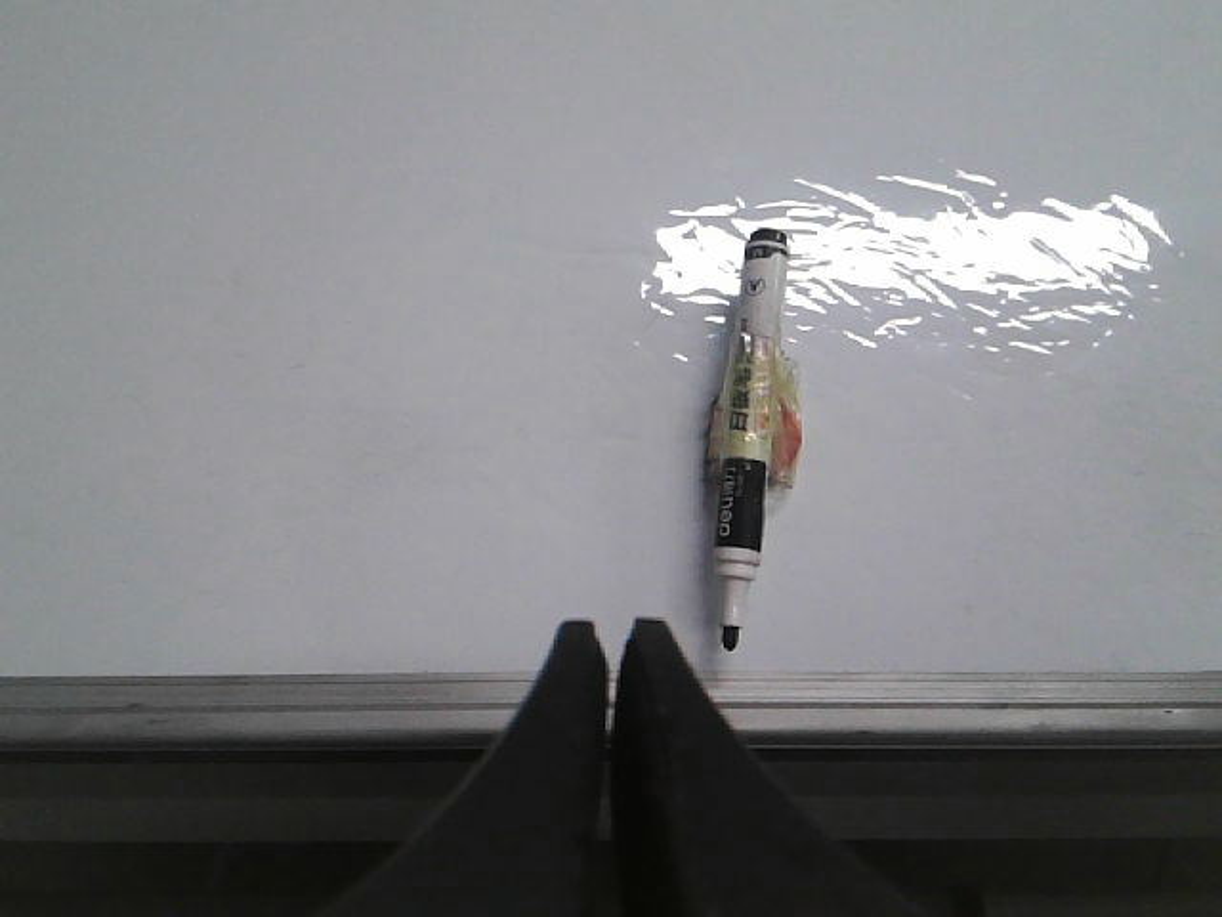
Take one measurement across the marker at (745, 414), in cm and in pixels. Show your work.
Physical size ≈ 12.9 cm
Endpoints: (720, 622), (769, 230)
Size in pixels = √((769 − 720)² + (622 − 230)²) = 395 px
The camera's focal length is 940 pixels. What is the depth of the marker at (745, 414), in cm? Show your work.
Distance = focal length × physical size / size in pixels = 940 × 12.9 / 395 = 30.7 cm
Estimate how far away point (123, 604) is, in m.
0.29
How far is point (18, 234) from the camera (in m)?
0.33
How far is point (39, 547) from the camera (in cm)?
29.9
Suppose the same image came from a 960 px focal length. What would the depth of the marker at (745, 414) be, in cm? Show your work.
Distance = focal length × physical size / size in pixels = 960 × 12.9 / 395 = 31.4 cm
